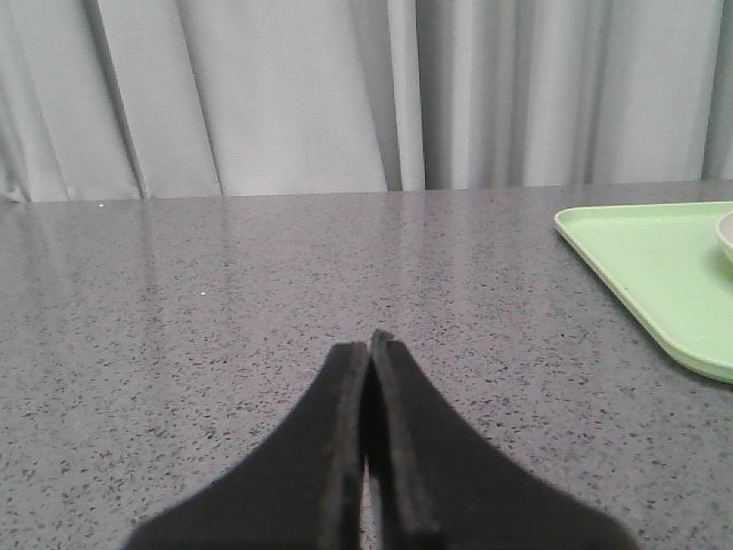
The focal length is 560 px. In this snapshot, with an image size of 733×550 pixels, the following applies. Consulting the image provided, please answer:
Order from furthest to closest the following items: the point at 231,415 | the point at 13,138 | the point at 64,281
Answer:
1. the point at 13,138
2. the point at 64,281
3. the point at 231,415

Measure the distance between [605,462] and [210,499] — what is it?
8.04 inches

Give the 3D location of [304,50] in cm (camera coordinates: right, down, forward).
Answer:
(-6.7, -21.0, 59.7)

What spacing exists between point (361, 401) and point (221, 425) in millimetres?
183

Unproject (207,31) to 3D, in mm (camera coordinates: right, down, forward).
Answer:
(-168, -230, 597)

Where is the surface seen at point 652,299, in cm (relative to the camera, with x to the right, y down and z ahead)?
(17.8, 3.1, 35.3)

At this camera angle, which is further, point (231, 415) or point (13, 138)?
point (13, 138)

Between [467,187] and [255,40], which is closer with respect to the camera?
[255,40]

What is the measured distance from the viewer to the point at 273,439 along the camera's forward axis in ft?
0.261

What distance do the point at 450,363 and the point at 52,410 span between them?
20.1cm

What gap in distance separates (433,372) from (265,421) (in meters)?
0.089

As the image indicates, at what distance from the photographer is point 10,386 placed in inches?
11.87

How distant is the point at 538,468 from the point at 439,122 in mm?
474

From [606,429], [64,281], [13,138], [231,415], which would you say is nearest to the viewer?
[606,429]

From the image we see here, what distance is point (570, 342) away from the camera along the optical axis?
0.314 metres

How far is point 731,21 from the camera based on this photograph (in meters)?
0.579

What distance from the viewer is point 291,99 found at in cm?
61.8

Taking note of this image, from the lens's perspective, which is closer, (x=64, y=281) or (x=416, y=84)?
(x=64, y=281)

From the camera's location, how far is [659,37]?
58.5 cm

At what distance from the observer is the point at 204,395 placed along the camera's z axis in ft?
0.928

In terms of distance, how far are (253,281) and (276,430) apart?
1.128ft

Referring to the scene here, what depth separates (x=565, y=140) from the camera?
63.0cm

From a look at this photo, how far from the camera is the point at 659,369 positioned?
285 millimetres
